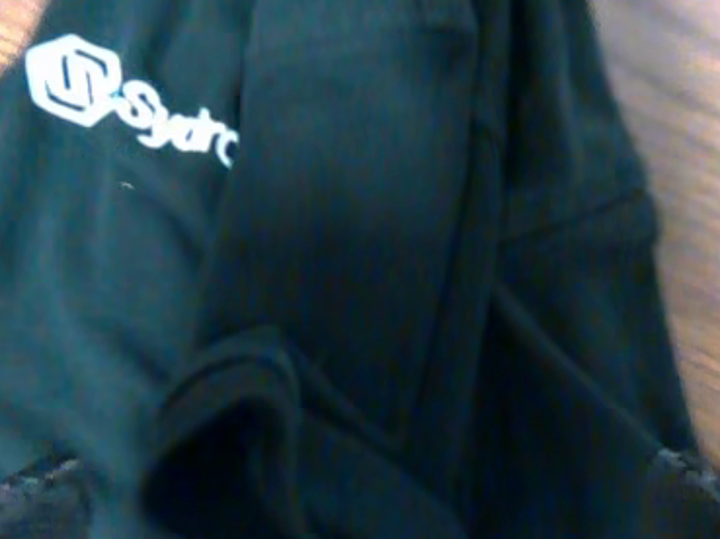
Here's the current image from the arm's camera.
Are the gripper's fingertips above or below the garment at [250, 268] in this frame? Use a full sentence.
In the frame, the gripper's fingertips are below the garment at [250, 268].
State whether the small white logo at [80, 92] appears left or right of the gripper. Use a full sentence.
Horizontally, the small white logo is offset from the gripper to the left.
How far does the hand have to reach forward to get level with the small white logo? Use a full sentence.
For the fingertips to be even with the small white logo, the arm must advance 0.093 m.
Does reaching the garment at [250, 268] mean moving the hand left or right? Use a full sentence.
To center on the garment, the arm must translate left.
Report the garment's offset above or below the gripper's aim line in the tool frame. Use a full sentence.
Relative to where the jaws point in the wrist view, the garment is 0.005 m up.
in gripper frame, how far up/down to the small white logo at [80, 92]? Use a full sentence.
The up/down offset of the small white logo at [80, 92] from the tool axis, in the gripper frame, is 0.040 m up.
